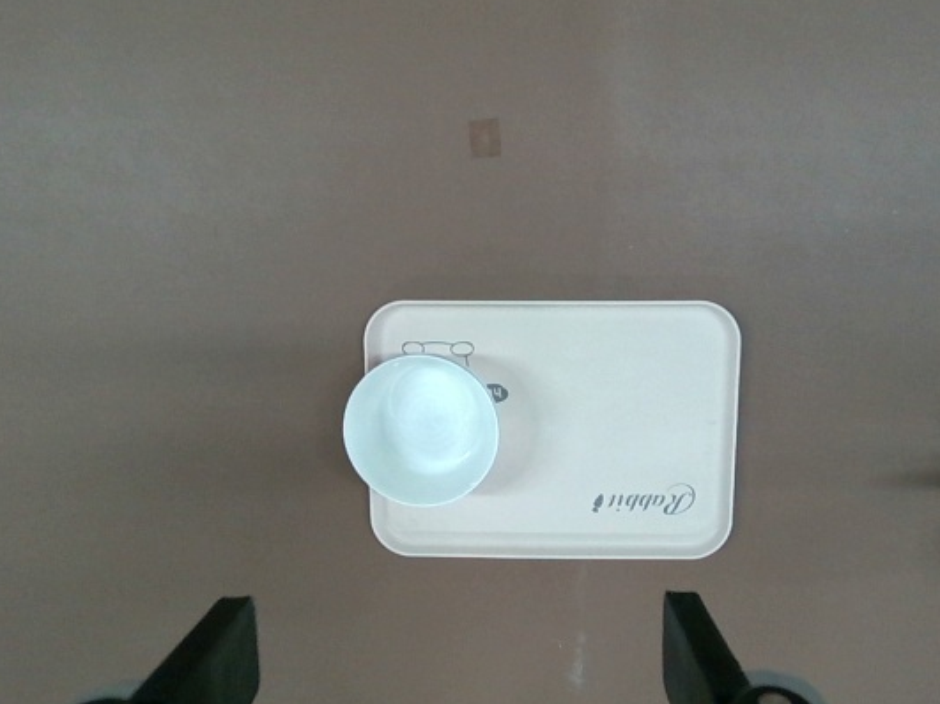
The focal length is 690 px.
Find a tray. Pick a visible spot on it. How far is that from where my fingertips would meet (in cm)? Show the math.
Where the fingertips would meet: pixel (463, 606), depth ≈ 16.4 cm
Tray: pixel (613, 391), depth ≈ 56.8 cm
Ahead = object depth - fingertip depth = 56.8 - 16.4 = 40.4 cm
Right of the fingertips ≈ 9.9 cm
Down from the fingertips ≈ -2.5 cm
Distance = √(ahead² + right² + down²) = √(40.4² + 9.9² + (-2.5)²) = 41.7 cm
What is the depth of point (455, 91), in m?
0.54
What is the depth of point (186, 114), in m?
0.55
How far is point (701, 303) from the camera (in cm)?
55.3
